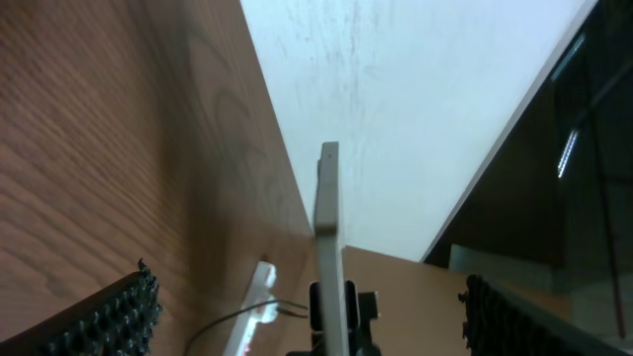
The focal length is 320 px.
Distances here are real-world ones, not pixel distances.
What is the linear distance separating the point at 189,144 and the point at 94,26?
5.87 inches

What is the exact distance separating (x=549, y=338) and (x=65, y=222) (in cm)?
28.5

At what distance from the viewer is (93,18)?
0.219m

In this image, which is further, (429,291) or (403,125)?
(429,291)

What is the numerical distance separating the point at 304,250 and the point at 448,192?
1.828 feet

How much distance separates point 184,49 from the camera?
0.311m

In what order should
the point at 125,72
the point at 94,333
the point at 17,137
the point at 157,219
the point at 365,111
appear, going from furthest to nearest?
the point at 365,111
the point at 157,219
the point at 125,72
the point at 17,137
the point at 94,333

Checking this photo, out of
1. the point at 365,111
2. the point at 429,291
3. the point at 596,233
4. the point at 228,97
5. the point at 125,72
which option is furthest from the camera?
the point at 596,233

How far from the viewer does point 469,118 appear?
44.7cm

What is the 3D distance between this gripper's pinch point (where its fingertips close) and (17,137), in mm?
213

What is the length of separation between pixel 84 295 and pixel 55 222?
7.5 centimetres

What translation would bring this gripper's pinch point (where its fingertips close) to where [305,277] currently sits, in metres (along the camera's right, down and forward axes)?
(-0.046, 0.298, 0.981)

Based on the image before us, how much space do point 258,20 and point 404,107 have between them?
230 millimetres

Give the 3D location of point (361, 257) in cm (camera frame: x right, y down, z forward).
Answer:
(14.0, 26.1, 106.1)

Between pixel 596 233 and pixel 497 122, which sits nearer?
pixel 497 122

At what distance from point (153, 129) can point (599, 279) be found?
2999mm

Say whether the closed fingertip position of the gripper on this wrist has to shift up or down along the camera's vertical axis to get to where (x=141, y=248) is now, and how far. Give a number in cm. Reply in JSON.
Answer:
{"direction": "down", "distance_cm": 3.6}

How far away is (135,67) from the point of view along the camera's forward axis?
0.261 metres

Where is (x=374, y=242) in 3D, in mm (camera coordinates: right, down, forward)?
(172, 200, 1002)

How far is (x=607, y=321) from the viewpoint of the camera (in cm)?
222.6

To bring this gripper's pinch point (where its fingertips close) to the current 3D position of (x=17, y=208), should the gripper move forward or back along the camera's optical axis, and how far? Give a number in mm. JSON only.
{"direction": "forward", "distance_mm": 104}

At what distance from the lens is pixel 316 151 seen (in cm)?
63.7

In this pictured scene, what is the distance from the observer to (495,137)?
46.6 cm

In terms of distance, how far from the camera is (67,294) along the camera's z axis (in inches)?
9.69

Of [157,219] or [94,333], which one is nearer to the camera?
[94,333]

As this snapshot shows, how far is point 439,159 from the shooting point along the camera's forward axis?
0.547 metres

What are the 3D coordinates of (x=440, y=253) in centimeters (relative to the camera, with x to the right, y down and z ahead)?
(38.3, 23.7, 101.1)
